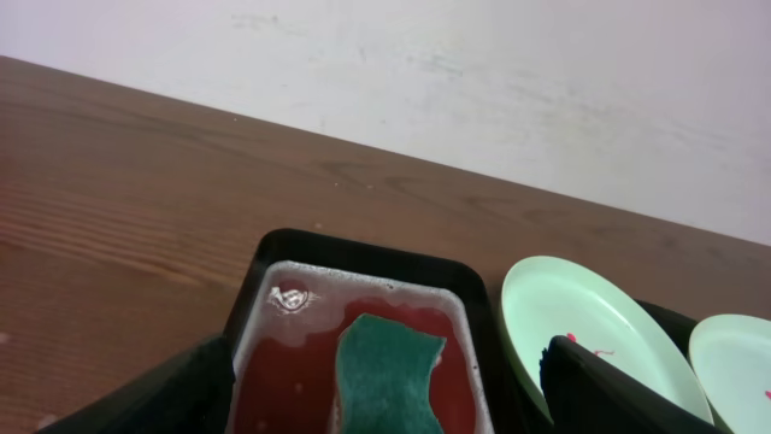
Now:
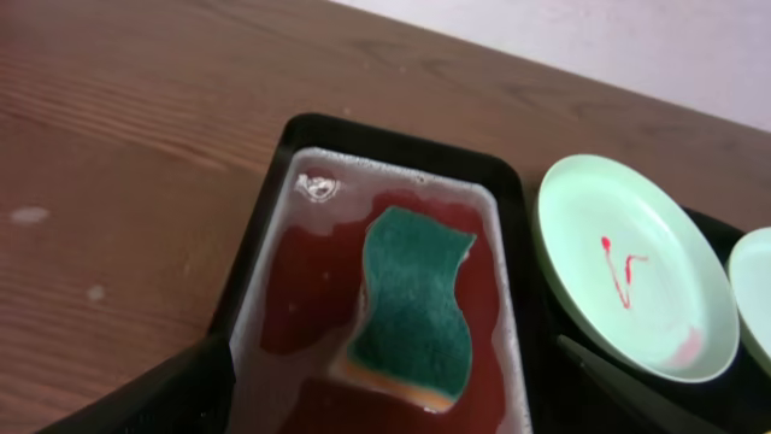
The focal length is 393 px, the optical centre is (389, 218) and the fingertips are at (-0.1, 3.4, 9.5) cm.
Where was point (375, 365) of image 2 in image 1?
out of view
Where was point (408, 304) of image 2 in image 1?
[382, 414]
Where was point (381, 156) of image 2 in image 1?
[351, 266]
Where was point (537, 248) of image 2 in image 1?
[505, 346]
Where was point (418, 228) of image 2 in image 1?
[389, 334]
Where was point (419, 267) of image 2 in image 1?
[392, 373]
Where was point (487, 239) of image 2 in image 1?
[457, 341]
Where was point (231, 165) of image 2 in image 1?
[206, 280]
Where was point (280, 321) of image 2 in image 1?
out of view
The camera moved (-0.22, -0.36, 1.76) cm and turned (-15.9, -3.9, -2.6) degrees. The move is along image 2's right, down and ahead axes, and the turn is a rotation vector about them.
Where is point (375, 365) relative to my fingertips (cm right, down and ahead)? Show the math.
Same point in image 1: out of view, so can't triangulate
Estimated depth ~ 21.5 cm
Right of the camera = (x - centre x) * depth / focal length = (375 - 389) * 21.5 / 393 = -0.8 cm
Down from the camera = (y - centre y) * depth / focal length = (365 - 218) * 21.5 / 393 = 8.0 cm
Offset = (right, down, depth) - fingertips = (-0.8, 8.0, 21.5) - (-0.1, 3.4, 9.5) = (-0.7, 4.6, 12.0) cm
Between the fingers? no
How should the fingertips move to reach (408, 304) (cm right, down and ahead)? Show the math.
Same point in image 1: (382, 414)
Lens distortion: small
Without the rotation = (382, 414) rotated by (15.9, 3.9, 2.6) degrees = (403, 292)
Parallax in y = 292 - 304 = -12 px
Pixels from centre = 292 - 218 = 74 px
Depth = (focal length * move down - pixels from centre * move ahead) / parallax = (393 * (-0.36) - 74 * 1.76) / (-12) = (-141.48 - 130.24) / (-12) = -271.72 / (-12) = 22.6 cm
Right of the camera = (x - centre x) * depth / focal length = (408 - 389) * 22.6 / 393 = 1.1 cm
Down from the camera = (y - centre y) * depth / focal length = (304 - 218) * 22.6 / 393 = 4.9 cm
Offset = (right, down, depth) - fingertips = (1.1, 4.9, 22.6) - (-0.1, 3.4, 9.5) = (1.2, 1.5, 13.1) cm
Between the fingers? no
